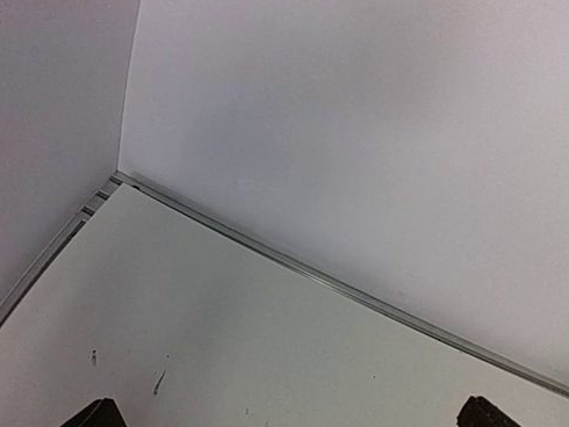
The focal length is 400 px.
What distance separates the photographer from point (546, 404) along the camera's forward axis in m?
0.442

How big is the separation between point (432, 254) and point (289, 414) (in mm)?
227

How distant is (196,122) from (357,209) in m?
0.188

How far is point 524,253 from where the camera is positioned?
374mm

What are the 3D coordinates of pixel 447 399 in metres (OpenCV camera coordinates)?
(0.191, 0.217, 0.400)

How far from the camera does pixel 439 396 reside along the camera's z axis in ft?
1.314

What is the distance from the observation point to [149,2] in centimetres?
31.7

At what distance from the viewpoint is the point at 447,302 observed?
1.491 ft

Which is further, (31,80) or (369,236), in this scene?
(369,236)

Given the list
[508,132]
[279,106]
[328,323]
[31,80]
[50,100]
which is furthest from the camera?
[328,323]

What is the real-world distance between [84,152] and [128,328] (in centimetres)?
18.4

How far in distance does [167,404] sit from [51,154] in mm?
244

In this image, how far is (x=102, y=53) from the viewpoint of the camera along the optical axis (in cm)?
31.3

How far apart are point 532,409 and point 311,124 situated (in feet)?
1.579

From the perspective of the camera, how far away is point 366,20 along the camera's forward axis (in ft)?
0.924

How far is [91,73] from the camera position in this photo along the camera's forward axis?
0.313 m

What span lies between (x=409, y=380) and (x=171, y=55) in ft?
1.392

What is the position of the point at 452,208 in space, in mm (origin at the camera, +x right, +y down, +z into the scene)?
(166, -6, 368)

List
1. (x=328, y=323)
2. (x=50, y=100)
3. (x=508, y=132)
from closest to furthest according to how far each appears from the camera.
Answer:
(x=50, y=100) → (x=508, y=132) → (x=328, y=323)

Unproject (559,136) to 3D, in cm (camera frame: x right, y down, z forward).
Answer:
(24.0, -7.0, 28.5)

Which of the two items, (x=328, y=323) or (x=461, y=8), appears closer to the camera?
(x=461, y=8)

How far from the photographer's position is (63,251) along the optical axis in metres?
0.359
